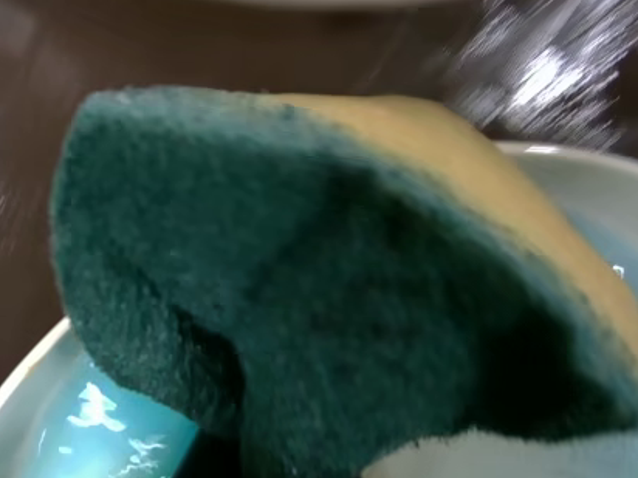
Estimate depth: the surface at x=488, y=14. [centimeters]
9.5

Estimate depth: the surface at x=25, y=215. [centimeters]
8.2

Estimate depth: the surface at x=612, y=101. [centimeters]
10.6

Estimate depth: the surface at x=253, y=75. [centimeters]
8.6

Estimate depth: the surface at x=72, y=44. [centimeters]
7.8

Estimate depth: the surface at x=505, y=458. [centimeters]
10.3

